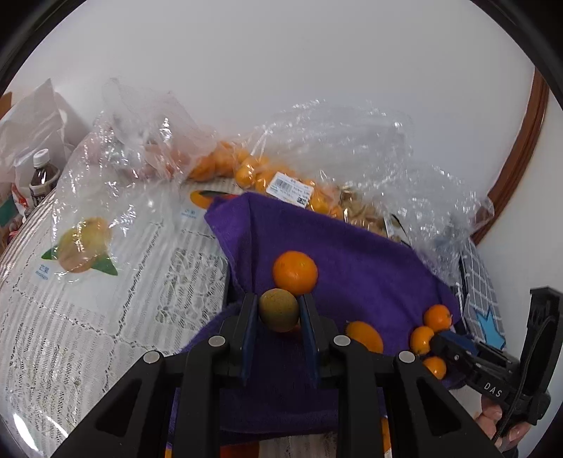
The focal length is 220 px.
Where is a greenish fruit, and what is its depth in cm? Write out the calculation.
Position in the image: (279, 309)
Opposite edges: (279, 288), (279, 332)
Size in pixels = 332 − 288 = 44 px
Physical size ≈ 2.4 cm
Distance = focal length × physical size ÷ size in pixels = 220 × 2.4 ÷ 44 = 12.0 cm
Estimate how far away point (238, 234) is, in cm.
17.1
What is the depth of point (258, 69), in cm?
26.3
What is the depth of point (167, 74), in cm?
24.4
